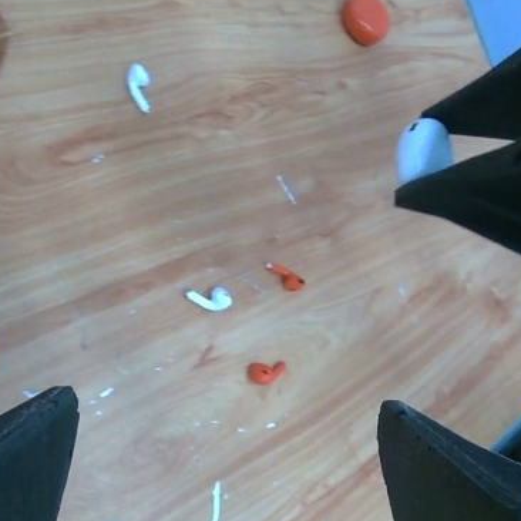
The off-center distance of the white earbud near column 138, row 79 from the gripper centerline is 6.6 cm to the left.
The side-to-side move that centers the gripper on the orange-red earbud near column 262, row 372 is 2.4 cm to the right.
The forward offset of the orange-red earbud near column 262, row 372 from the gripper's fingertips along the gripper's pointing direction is 15.4 cm.
